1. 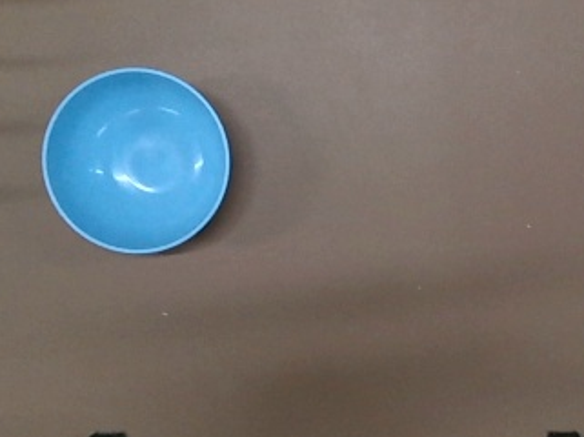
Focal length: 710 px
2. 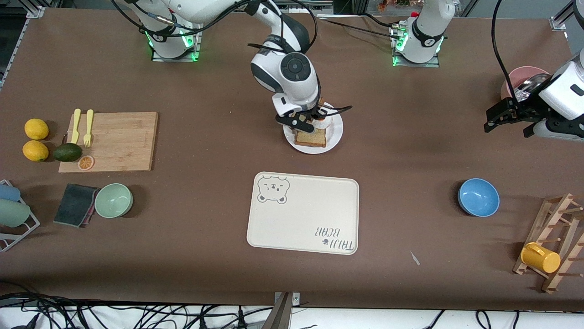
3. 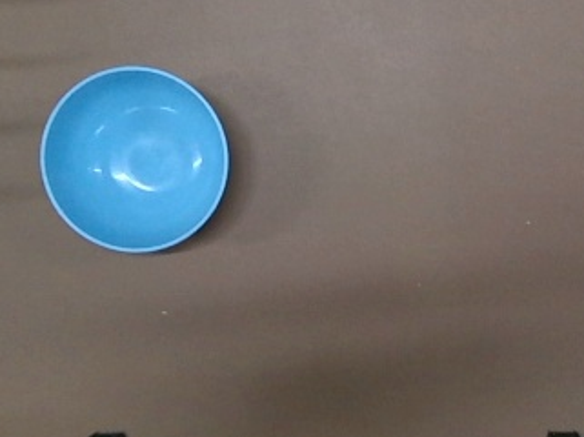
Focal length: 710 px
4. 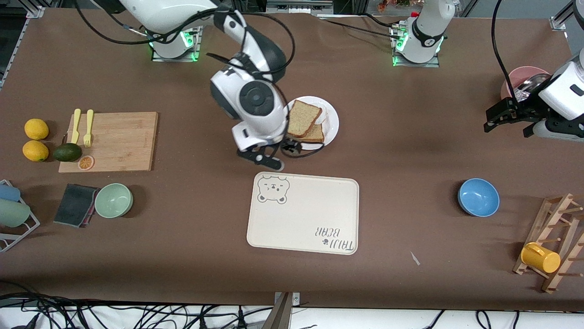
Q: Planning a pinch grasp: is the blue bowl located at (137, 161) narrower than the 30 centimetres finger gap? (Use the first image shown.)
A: Yep
